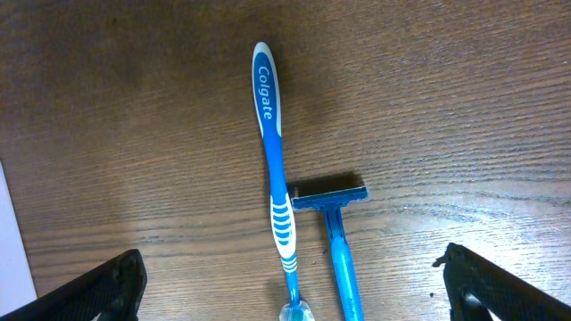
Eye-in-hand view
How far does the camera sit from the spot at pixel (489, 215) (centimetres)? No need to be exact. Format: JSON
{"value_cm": 15}
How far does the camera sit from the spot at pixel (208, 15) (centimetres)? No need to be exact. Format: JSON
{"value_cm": 15}
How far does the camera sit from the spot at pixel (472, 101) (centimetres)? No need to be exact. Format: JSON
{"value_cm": 14}
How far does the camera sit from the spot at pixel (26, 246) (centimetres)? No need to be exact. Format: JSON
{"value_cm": 21}
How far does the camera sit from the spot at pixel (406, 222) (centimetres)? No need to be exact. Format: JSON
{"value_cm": 16}
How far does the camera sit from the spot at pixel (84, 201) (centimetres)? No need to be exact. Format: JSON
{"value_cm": 19}
